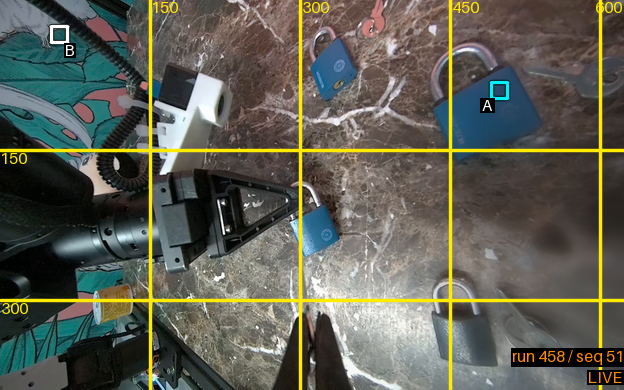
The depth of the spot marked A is 129 mm.
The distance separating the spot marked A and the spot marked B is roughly 890 mm.
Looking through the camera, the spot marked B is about 535 mm away.
